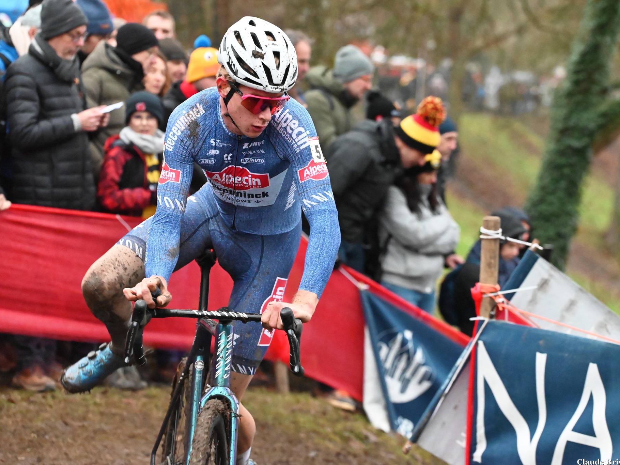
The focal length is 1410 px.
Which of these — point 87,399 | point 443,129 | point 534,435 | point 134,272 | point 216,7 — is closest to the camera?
point 134,272

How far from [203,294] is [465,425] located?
9.80 feet

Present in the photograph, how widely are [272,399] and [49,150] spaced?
140 inches

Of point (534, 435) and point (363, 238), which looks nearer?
point (534, 435)

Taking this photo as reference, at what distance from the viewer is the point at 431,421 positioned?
10.0 metres

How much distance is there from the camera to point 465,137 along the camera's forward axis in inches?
2813

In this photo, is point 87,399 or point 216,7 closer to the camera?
point 87,399

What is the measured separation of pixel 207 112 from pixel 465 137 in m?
64.7

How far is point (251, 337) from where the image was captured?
25.9 feet

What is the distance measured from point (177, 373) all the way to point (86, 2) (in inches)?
230

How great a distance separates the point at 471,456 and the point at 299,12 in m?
19.9

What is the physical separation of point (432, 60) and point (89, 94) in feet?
106

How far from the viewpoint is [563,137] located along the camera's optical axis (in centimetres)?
2713

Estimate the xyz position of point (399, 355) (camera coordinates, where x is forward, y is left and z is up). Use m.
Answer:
(12.95, -0.82, -1.13)

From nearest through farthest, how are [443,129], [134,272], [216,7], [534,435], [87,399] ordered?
[134,272], [534,435], [87,399], [443,129], [216,7]

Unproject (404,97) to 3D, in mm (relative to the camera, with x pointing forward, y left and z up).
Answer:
(59542, -3997, 5670)

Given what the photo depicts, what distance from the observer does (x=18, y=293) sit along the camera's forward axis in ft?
35.3

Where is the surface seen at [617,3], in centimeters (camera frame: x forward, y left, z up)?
(2542, -552, 412)

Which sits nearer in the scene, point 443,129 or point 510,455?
point 510,455

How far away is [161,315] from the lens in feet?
20.8

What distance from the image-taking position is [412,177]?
13.2 meters

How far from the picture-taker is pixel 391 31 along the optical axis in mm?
34865

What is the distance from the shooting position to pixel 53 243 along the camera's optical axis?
36.0ft
